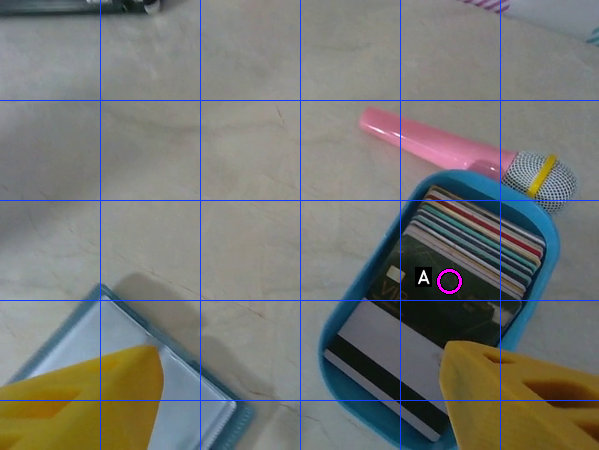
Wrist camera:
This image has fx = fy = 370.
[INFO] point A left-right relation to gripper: right
